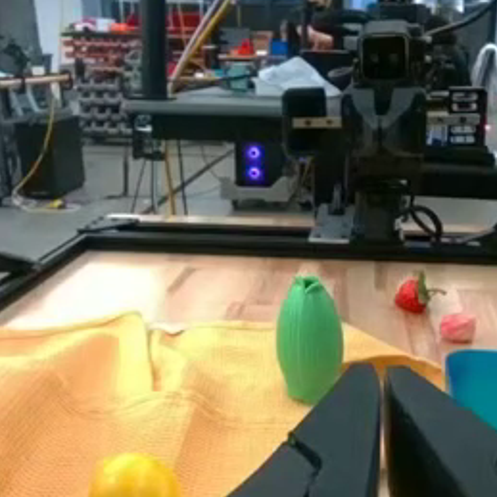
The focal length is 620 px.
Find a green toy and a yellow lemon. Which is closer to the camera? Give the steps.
Green toy: at (307, 327), depth ≈ 44.1 cm
Yellow lemon: at (133, 490), depth ≈ 31.7 cm
Comparison: 31.7 < 44.1
Closer to the camera: yellow lemon
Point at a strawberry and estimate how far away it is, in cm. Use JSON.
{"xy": [415, 296], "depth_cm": 61.0}
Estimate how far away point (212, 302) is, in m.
0.61
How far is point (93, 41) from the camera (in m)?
3.86
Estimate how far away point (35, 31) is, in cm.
431.2
